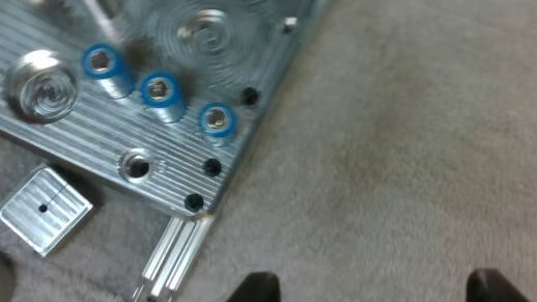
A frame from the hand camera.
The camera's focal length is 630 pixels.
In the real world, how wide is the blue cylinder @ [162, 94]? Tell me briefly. Probably around 0.7 in.
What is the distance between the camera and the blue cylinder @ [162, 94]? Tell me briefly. 12.3 in.
